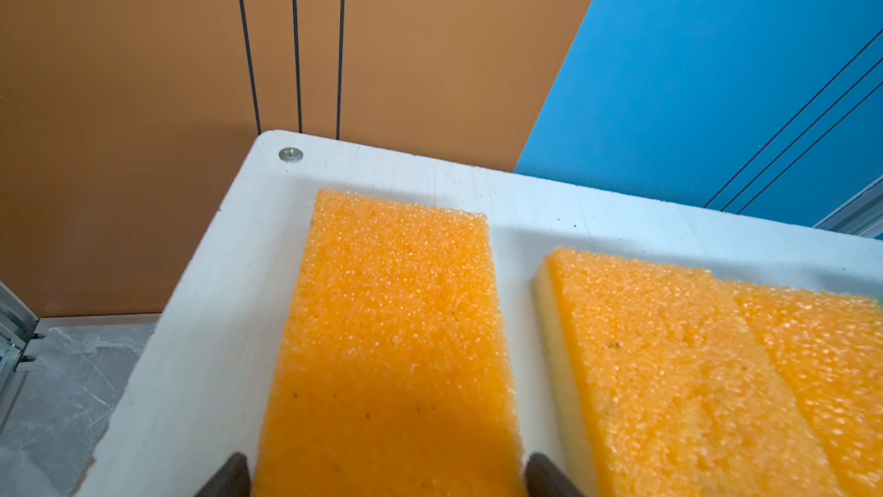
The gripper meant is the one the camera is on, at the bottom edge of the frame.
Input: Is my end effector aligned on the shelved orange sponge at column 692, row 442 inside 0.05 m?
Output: no
